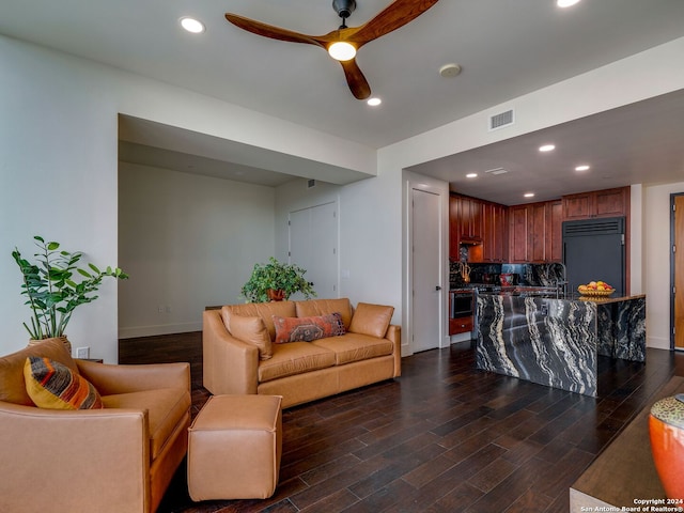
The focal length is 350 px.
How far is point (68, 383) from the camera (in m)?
1.621
